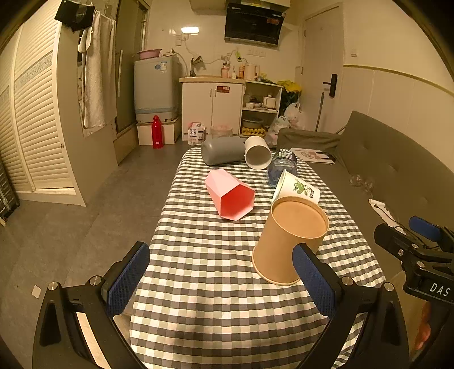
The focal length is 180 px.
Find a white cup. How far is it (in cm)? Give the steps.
Pixel: (257, 156)
Opposite edges: (244, 152), (271, 152)
Size in pixels = 271 - 244 = 27 px
Real size ≈ 7.2 cm
Distance = focal length * real size / size in pixels = 180 * 7.2 / 27 = 48.0 cm
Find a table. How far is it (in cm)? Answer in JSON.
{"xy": [204, 283], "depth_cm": 19.6}
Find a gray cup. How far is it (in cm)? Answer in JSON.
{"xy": [223, 150], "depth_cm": 43.3}
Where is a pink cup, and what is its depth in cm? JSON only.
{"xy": [230, 195], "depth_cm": 26.7}
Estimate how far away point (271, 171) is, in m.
0.379
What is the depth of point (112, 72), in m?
0.997
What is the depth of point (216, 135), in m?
1.822
